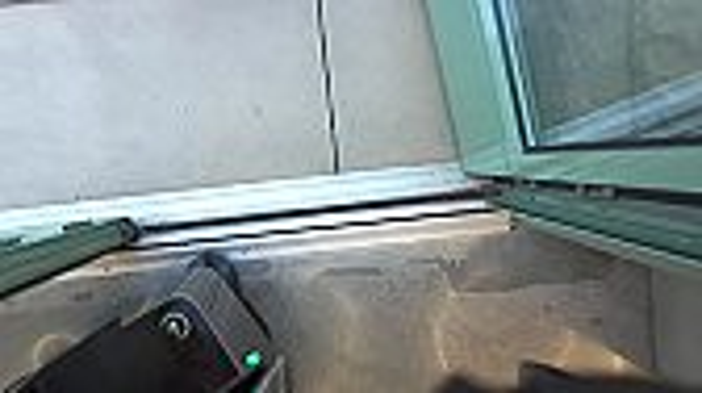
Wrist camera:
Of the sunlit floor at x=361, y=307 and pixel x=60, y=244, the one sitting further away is the sunlit floor at x=361, y=307.
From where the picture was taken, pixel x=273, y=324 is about 43.7 inches away.
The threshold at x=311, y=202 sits 40.8 inches from the camera.
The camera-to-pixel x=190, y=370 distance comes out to 33.4 inches.
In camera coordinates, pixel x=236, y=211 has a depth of 40.8 inches.
